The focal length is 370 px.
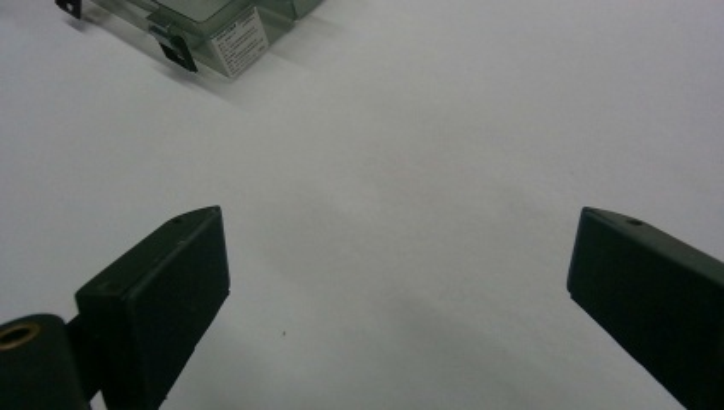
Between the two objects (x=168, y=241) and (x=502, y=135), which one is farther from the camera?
(x=502, y=135)

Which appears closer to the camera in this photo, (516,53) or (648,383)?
(648,383)

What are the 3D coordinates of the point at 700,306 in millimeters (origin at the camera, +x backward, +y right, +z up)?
(-62, 57, -17)

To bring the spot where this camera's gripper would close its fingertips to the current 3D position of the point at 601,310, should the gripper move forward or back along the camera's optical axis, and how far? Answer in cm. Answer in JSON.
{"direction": "back", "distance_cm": 2.9}

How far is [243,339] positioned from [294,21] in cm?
20.2

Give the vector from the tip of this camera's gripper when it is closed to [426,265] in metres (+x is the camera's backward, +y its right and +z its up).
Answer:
(-0.056, 0.020, -0.021)

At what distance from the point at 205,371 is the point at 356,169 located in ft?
0.380

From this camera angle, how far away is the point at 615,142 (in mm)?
187

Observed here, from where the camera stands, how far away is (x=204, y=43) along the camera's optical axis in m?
0.208

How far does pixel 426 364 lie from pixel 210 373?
0.296 ft

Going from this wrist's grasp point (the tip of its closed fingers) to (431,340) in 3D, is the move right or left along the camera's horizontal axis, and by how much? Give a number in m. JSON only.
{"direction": "right", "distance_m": 0.020}

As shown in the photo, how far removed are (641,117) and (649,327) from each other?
0.166m

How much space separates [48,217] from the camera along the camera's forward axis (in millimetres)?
201

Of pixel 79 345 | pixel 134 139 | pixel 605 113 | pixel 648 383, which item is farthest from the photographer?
pixel 134 139

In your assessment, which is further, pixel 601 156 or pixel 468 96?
pixel 468 96

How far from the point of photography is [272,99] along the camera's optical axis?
224 mm

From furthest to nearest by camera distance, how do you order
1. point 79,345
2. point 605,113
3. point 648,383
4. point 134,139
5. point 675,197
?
point 134,139 > point 605,113 > point 675,197 > point 648,383 > point 79,345

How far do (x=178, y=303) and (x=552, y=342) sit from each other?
0.464ft

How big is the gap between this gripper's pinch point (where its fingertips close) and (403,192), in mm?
76

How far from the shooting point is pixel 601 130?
0.628 ft

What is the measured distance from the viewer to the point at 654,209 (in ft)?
0.555

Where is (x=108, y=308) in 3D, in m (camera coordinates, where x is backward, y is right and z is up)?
(-0.057, -0.039, -0.016)

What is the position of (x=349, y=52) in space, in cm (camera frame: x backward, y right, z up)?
(-23.6, -0.8, 9.7)

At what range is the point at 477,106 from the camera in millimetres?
207

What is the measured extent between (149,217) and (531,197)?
0.639ft

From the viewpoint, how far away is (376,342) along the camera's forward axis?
0.510 feet

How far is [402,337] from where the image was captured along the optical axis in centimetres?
15.5
